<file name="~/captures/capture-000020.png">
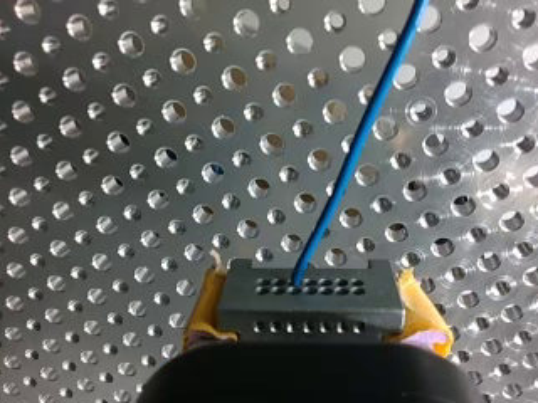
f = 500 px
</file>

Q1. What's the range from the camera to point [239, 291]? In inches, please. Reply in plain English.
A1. Close to 5.0 inches.

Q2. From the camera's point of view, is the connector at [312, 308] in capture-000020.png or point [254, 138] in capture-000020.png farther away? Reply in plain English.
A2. Point [254, 138] in capture-000020.png, I'd say.

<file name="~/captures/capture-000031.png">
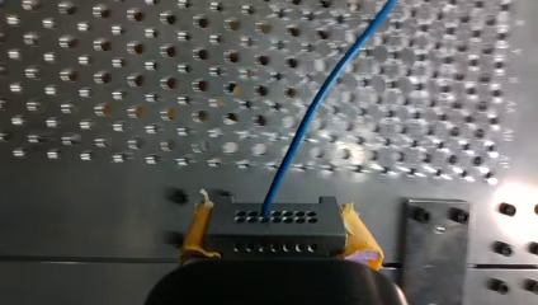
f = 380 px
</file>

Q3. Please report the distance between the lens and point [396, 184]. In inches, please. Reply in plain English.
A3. It's 10.9 inches away.

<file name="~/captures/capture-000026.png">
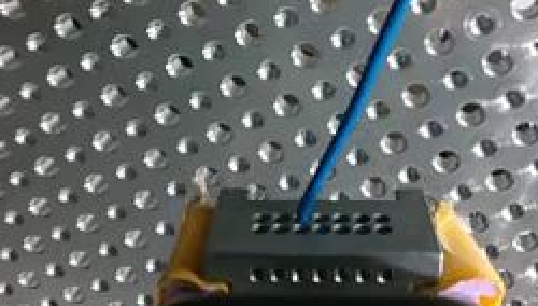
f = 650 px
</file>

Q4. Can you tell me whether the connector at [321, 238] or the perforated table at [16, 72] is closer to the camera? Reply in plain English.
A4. That's the connector.

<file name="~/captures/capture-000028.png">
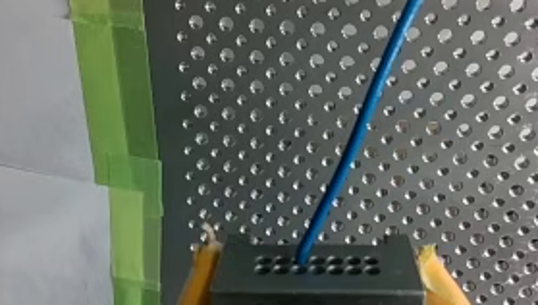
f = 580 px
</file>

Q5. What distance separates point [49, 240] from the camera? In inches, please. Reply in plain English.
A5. About 18.9 inches from the camera.

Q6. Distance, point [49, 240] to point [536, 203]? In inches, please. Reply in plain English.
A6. About 14.7 inches apart.

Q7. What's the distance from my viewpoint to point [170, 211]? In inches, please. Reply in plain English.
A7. I'd estimate 17.4 inches.

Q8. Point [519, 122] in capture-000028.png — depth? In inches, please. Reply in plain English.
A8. Roughly 14.6 inches.

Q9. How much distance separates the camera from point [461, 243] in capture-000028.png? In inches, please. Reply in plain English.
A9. 16.0 inches, roughly.

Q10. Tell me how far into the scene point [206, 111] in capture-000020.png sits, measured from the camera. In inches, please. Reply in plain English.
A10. It's roughly 7.9 inches from the lens.

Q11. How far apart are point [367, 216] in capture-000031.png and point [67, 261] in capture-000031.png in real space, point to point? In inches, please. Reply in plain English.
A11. Roughly 8.1 inches in a straight line.

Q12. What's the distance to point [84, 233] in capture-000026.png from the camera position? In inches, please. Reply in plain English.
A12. Maybe 10.7 inches.

